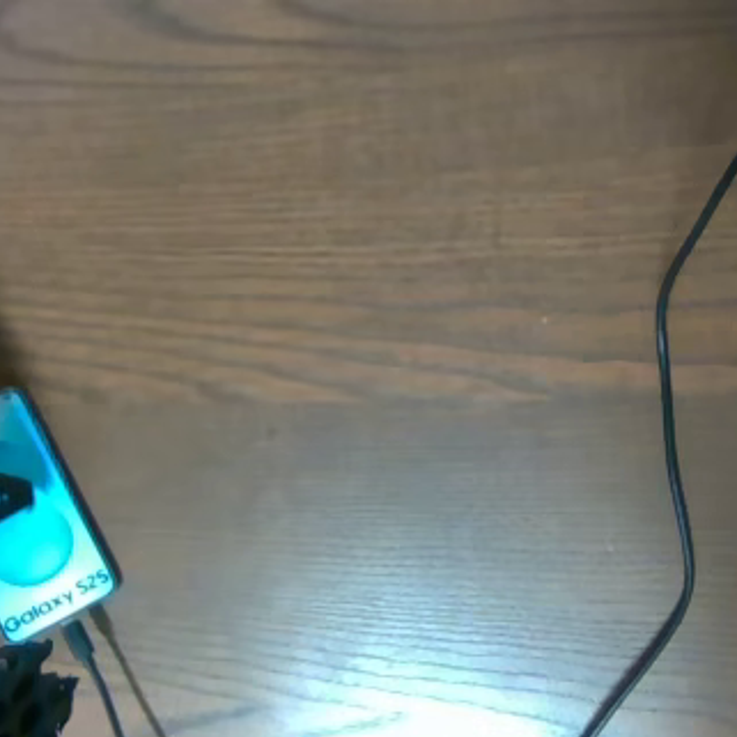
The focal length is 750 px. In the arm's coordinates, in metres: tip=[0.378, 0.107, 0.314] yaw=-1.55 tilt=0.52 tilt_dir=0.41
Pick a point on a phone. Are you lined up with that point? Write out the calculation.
Phone: at (40, 559)
Spot straight below the gripper: (517, 503)
Gap right in the image ≈ -0.289 m
Gap up in the image ≈ -0.041 m
Image right, in the arm's axes = (cos(yaw), sin(yaw)) = (cos(-1.55), sin(-1.55)) = (0.021, -1.000)
Image up, in the arm's axes = (-sin(yaw), cos(yaw)) = (1.000, 0.021)
Move = gap right × image right + gap up × image up = -0.289 × (0.021, -1.000) + (-0.041) × (1.000, 0.021) = (-0.047, 0.288) m
New position = tip + move = (0.378, 0.107) + (-0.047, 0.288) = (0.331, 0.395) m
Length of the move = √((-0.047)² + 0.288²) = 0.292 m
Lined up (within 0.02 m)? 0.292 ≥ 0.02, so no
